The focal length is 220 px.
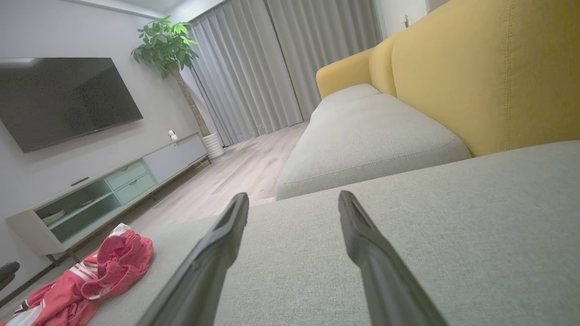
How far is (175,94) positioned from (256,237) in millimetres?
3722

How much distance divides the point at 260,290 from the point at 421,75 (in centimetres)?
98.6

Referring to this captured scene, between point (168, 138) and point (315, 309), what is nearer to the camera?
point (315, 309)

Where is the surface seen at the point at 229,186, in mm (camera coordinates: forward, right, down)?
(1989, -538, 49)

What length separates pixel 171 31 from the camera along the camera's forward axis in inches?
115.82

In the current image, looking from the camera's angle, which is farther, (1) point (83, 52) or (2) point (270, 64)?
(2) point (270, 64)

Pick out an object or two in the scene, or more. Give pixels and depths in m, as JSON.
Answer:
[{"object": "leafy plant", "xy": [168, 40], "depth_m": 2.882}, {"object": "low cabinet", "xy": [113, 190], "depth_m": 1.924}, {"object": "dark television", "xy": [59, 99], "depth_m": 1.881}]

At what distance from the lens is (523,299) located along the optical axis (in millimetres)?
170

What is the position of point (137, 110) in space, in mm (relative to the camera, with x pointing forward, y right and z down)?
(2625, -1818, -848)

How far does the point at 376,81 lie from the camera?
1.949 m

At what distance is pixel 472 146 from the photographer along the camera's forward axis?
1.878ft

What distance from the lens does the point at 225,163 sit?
2.926 meters

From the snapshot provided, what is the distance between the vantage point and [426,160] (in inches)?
22.65

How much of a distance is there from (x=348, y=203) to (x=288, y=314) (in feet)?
0.619

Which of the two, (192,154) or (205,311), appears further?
(192,154)

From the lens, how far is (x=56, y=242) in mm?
1493

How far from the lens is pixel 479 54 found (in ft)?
1.534

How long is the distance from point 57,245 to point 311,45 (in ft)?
12.029
